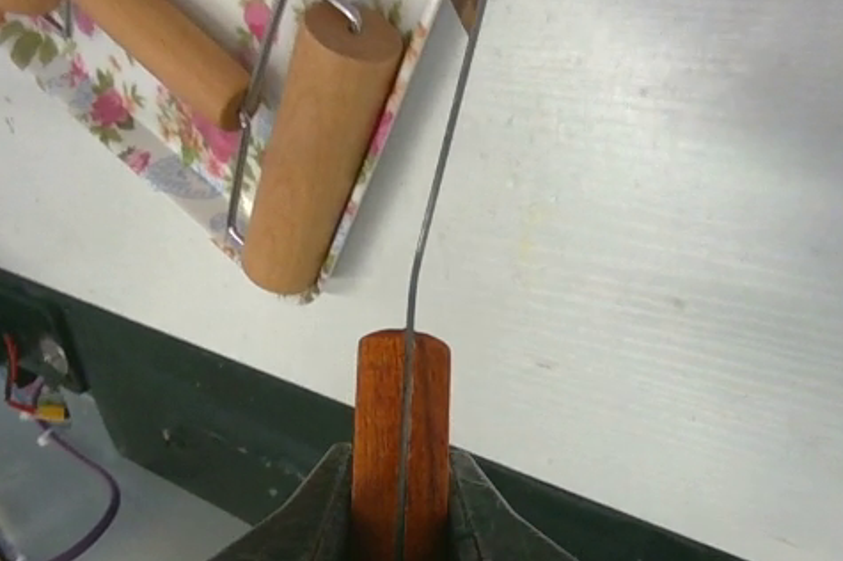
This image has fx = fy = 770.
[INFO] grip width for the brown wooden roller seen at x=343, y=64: 29 mm
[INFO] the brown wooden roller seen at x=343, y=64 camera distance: 215 mm
